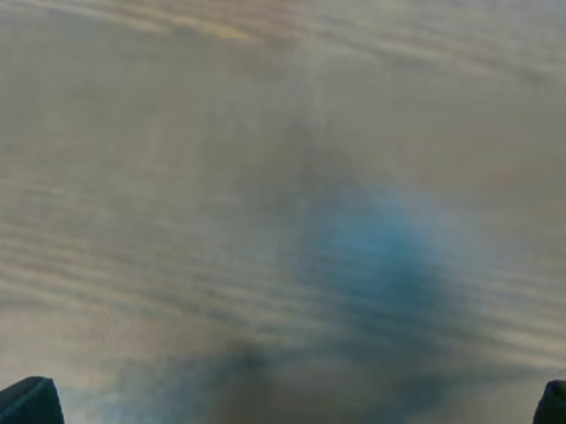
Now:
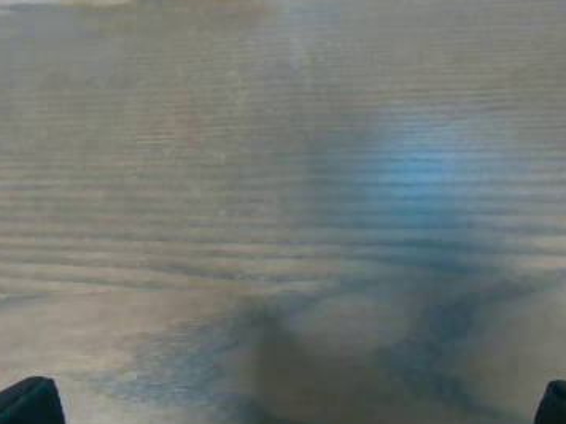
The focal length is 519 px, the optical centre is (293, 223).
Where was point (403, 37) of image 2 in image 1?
[414, 120]
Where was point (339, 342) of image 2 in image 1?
[314, 399]
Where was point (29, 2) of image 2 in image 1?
[67, 9]
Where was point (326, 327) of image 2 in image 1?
[304, 383]
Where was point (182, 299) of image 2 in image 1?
[172, 331]
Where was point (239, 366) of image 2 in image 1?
[217, 406]
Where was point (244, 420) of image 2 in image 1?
out of view
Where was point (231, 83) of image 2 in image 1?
[250, 130]
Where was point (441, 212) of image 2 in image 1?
[424, 291]
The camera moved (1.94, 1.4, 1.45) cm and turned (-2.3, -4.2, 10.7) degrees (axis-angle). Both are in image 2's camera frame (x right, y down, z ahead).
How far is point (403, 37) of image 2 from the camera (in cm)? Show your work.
In image 1: (414, 120)
Lens distortion: small
Corrected for the turn = (414, 120) rotated by (2.3, 4.2, -10.7) degrees = (432, 71)
Disparity in y = 71 - 37 = 34 px
Pixels from centre = 71 - 223 = -152 px
Depth = (focal length * move down - pixels from centre * move ahead) / disparity = (519 * 1.4 - (-152) * 1.45) / 34 = (726.6 - (-220.4)) / 34 = 947 / 34 = 27.9 cm
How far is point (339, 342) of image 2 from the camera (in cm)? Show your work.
In image 1: (314, 399)
Lens distortion: small
Corrected for the turn = (314, 399) rotated by (2.3, 4.2, -10.7) degrees = (382, 367)
Disparity in x = 382 - 339 = 43 px
Pixels from centre = 382 - 293 = 89 px
Depth = (focal length * move right - pixels from centre * move ahead) / disparity = (519 * 1.94 - 89 * 1.45) / 43 = (1006.86 - 129.05) / 43 = 877.81 / 43 = 20.4 cm
